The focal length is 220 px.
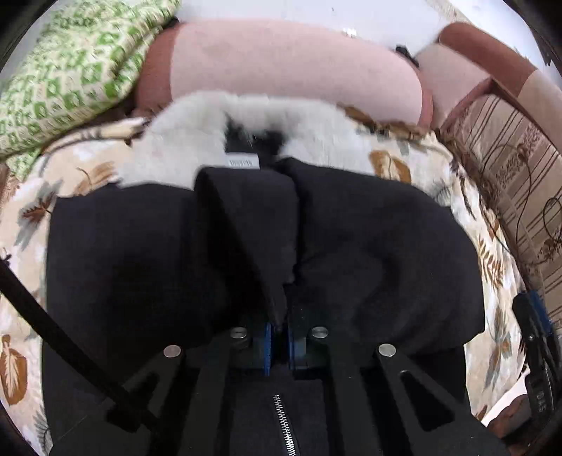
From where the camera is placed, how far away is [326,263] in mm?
113

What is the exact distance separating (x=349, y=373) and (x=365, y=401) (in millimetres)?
12

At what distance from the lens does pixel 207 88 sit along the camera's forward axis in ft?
1.06

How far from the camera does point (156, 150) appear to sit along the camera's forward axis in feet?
0.66

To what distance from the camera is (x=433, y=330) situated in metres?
0.10

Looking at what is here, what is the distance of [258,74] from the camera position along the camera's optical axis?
0.33 m

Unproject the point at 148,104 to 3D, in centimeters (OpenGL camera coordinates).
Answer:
(-25.7, 25.5, -31.0)

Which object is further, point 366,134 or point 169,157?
point 366,134

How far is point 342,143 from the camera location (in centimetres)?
22.0

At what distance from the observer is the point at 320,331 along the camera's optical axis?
0.238 feet

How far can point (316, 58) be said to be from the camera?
33.2 cm

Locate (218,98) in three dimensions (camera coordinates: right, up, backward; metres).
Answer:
(-0.087, 0.195, -0.257)

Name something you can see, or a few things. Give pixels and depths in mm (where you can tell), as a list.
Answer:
- white fur collar [183,140]: 212 mm
- black jacket [147,266]
- leaf-patterned blanket [393,164]: 386 mm

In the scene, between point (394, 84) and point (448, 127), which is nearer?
point (394, 84)

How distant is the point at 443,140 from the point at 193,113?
2.312 ft

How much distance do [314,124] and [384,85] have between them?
35.2 cm

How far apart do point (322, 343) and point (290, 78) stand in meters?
0.44

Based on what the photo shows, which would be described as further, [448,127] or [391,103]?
[448,127]
